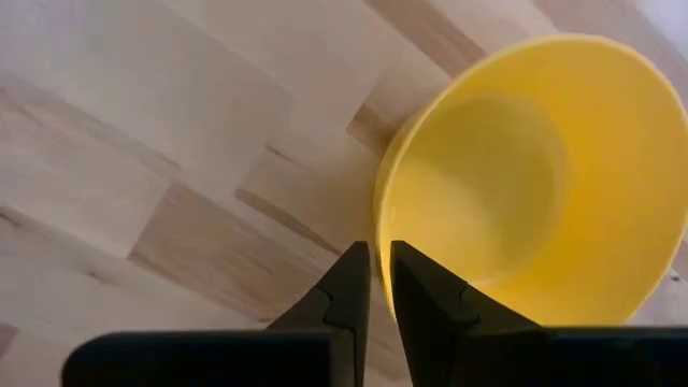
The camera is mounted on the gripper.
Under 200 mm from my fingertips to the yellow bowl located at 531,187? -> yep
